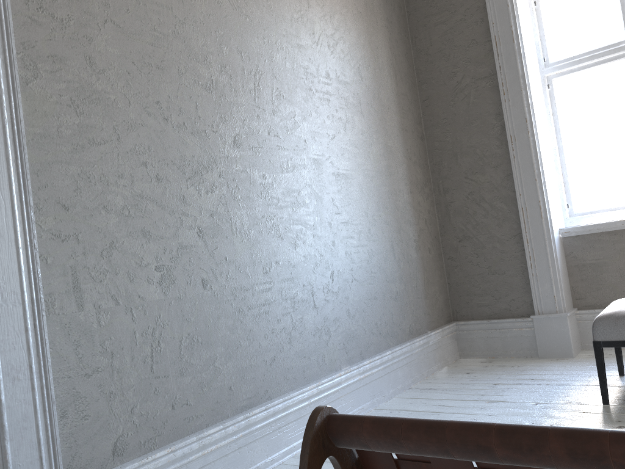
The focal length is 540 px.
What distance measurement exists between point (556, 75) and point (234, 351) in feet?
10.7

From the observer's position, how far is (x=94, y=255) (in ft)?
6.33

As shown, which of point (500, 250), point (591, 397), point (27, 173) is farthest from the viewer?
point (500, 250)

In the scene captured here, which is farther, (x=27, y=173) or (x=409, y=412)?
(x=409, y=412)

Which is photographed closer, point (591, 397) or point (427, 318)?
point (591, 397)

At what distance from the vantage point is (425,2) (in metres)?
4.33

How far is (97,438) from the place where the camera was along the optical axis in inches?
72.6

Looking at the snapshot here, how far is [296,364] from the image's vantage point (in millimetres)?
2724

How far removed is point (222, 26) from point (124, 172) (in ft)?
3.25

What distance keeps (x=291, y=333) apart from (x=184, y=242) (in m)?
0.77

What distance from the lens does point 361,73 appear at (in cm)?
368

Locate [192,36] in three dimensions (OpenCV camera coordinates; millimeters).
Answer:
(-654, -904, 2467)

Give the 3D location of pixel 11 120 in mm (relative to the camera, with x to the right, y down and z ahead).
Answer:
(-1043, -366, 1737)

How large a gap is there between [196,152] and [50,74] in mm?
653

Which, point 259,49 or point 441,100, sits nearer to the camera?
point 259,49

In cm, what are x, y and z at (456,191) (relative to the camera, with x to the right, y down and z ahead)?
(94, -34, 424)

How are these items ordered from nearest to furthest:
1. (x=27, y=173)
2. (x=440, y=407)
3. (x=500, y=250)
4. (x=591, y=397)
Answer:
(x=27, y=173) → (x=591, y=397) → (x=440, y=407) → (x=500, y=250)

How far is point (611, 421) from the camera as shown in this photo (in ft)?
8.07

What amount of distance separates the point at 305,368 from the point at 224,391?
555mm

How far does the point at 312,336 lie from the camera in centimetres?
285

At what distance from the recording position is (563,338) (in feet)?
12.4

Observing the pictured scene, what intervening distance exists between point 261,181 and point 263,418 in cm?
113

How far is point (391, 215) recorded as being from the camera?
3.74 metres
